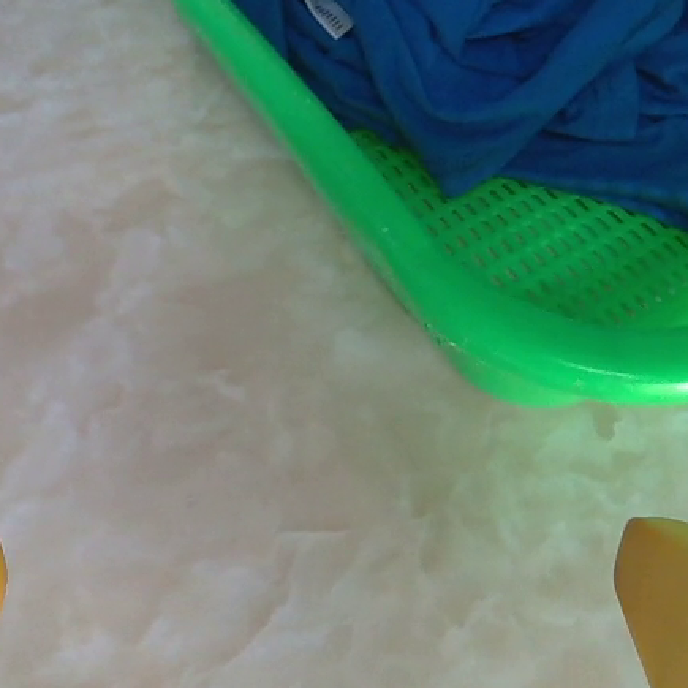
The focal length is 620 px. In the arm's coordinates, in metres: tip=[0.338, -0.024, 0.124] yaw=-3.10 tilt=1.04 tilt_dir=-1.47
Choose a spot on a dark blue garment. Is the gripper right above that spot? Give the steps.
Dark blue garment: pixel (513, 59)
Where the gripper would land: (349, 638)
Offset right in the image ~ 0.080 m
Offset up in the image ~ 0.204 m
Image right, in the arm's axes = (cos(yaw), sin(yaw)) = (cos(-3.10), sin(-3.10)) = (-0.999, -0.042)
Image up, in the arm's axes = (-sin(yaw), cos(yaw)) = (0.042, -0.999)
Move = offset right * image right + offset up * image up = 0.080 * (-0.999, -0.042) + 0.204 * (0.042, -0.999) = (-0.071, -0.207) m
Goal = tip + move = (0.338, -0.024) + (-0.071, -0.207) = (0.267, -0.231) m
Length of the move = sqrt((-0.071)**2 + (-0.207)**2) = 0.219 m
Lined up (within 0.02 m)? 0.219 >= 0.02, so no
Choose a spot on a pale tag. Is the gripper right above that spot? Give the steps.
Pale tag: pixel (323, 7)
Where the gripper would land: (349, 638)
Offset right in the image ~ 0.003 m
Offset up in the image ~ 0.224 m
Image right, in the arm's axes = (cos(yaw), sin(yaw)) = (cos(-3.10), sin(-3.10)) = (-0.999, -0.042)
Image up, in the arm's axes = (-sin(yaw), cos(yaw)) = (0.042, -0.999)
Move = offset right * image right + offset up * image up = 0.003 * (-0.999, -0.042) + 0.224 * (0.042, -0.999) = (0.006, -0.224) m
Goal = tip + move = (0.338, -0.024) + (0.006, -0.224) = (0.344, -0.248) m
Length of the move = sqrt(0.006**2 + (-0.224)**2) = 0.224 m
Lined up (within 0.02 m)? 0.224 >= 0.02, so no
